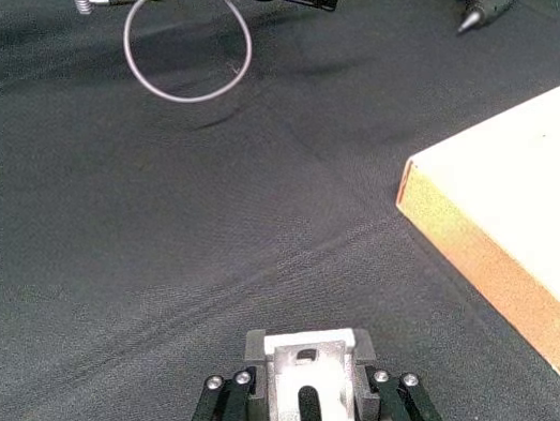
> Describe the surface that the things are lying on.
Dark, slightly wrinkled fabric
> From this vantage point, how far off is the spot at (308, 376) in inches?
About 6.3 inches.
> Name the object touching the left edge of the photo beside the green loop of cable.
The loop is grey, not green, and nothing beside it touches the left edge.
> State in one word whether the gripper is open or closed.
Closed
